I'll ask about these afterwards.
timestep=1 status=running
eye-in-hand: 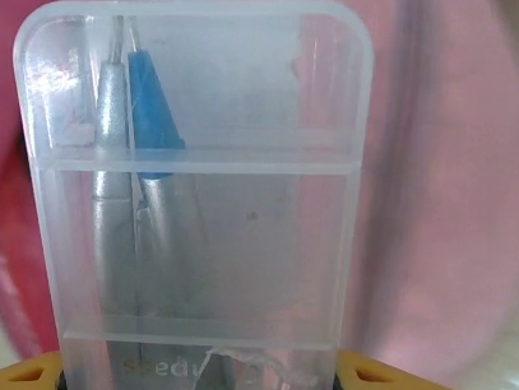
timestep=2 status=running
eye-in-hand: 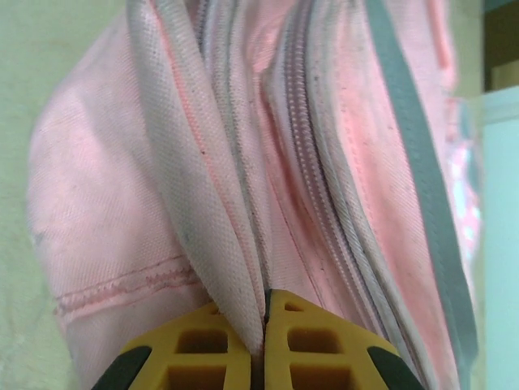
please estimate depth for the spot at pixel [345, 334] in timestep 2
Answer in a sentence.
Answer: The distance from the camera to the spot at pixel [345, 334] in timestep 2 is 0.067 m.
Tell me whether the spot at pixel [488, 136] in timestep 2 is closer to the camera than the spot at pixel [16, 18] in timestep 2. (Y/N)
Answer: N.
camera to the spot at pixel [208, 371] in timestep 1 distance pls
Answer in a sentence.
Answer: The camera depth at the spot at pixel [208, 371] in timestep 1 is 0.078 m.
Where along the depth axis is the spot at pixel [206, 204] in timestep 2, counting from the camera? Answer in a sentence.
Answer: In camera coordinates, the spot at pixel [206, 204] in timestep 2 has a depth of 0.075 m.
